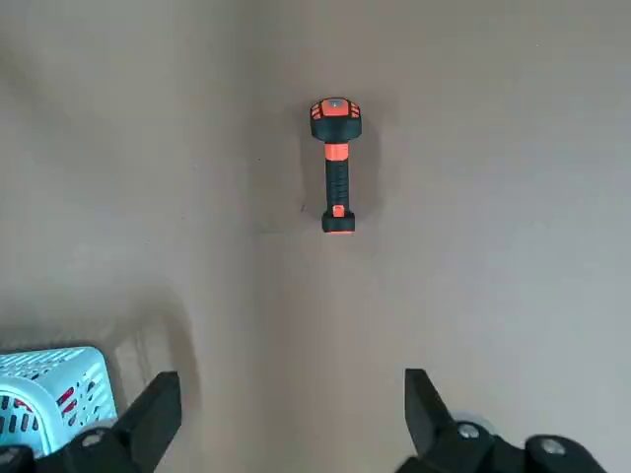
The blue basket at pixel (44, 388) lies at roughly 48.7 centimetres from the camera.
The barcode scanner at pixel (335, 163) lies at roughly 52.2 centimetres from the camera.
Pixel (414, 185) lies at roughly 59.0 centimetres from the camera.
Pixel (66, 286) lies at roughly 63.2 centimetres from the camera.
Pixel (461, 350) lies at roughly 63.4 centimetres from the camera.
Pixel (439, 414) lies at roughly 10.9 centimetres from the camera.
